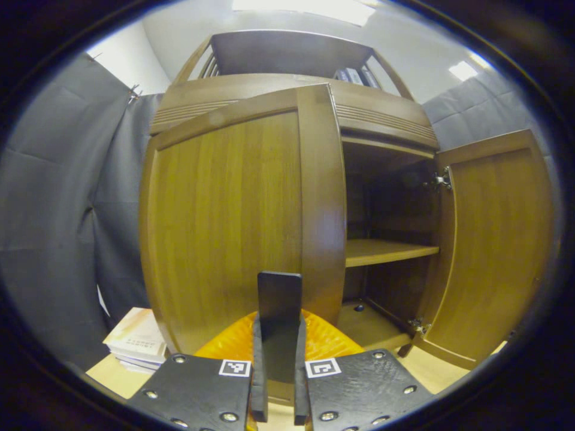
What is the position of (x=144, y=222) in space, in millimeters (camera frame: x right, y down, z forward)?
(-107, 6, 115)

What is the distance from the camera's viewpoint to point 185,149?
0.356 feet

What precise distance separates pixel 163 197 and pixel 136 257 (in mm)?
277

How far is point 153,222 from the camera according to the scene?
0.376 ft

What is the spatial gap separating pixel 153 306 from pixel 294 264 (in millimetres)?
131

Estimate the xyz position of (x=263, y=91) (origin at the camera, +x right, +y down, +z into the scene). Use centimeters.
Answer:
(-1.8, -11.6, 12.7)

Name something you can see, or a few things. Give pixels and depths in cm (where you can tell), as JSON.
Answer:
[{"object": "inner shelf", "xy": [387, 251]}, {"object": "wooden shoe cabinet", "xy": [287, 99], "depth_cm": 9.0}]

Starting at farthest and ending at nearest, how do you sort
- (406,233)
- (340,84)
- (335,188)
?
(406,233)
(340,84)
(335,188)

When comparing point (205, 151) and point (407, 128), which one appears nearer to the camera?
point (205, 151)

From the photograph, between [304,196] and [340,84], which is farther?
[340,84]

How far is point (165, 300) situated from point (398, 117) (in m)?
0.285

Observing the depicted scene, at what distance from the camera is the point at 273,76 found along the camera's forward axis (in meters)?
0.129

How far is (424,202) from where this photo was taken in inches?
7.45

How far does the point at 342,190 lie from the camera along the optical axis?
87 millimetres

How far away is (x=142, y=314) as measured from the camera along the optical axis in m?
0.151

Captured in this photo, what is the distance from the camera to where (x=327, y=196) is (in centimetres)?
8.9

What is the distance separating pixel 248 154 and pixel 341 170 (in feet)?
0.164

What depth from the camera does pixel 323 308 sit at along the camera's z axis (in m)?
0.089
